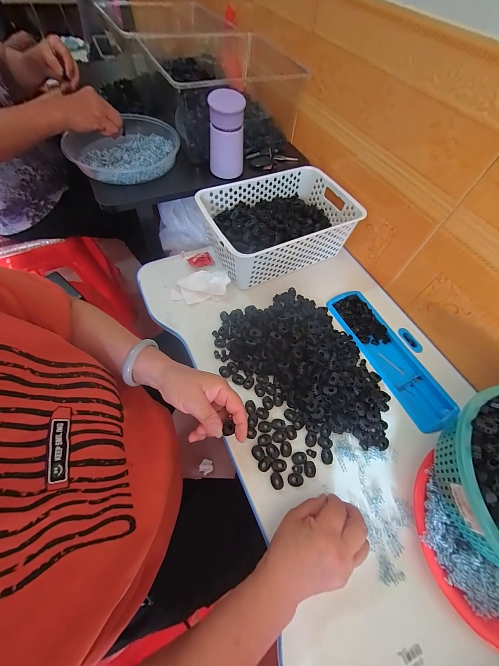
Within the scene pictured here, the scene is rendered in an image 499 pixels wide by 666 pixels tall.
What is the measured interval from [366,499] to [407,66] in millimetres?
653

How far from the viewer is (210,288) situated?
515 millimetres

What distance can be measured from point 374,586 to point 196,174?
0.799 m

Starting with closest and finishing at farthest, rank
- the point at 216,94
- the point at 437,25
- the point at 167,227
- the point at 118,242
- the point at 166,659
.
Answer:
the point at 166,659
the point at 437,25
the point at 216,94
the point at 167,227
the point at 118,242

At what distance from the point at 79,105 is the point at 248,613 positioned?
2.904 ft

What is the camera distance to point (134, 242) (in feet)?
3.206

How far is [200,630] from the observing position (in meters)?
0.258

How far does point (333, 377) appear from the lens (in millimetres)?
409

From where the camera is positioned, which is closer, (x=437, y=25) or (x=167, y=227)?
(x=437, y=25)

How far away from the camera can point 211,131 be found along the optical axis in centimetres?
52.0

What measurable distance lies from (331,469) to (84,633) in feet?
1.024

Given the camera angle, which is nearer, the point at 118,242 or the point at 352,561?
the point at 352,561

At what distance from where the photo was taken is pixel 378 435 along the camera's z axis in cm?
40.4

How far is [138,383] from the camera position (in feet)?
1.223

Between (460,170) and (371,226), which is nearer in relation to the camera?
(460,170)

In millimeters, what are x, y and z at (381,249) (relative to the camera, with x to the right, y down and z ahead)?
(286, -180, 545)

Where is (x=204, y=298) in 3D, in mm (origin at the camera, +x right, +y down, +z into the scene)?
(-94, -72, 526)

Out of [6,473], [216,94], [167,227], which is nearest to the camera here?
[6,473]

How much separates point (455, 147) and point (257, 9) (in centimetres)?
70.1

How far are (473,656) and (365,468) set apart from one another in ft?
0.681

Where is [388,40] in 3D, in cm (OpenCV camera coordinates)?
(23.3, -49.0, 42.2)

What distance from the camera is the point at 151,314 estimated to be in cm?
49.7

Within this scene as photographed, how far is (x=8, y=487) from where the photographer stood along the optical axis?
19.5 cm
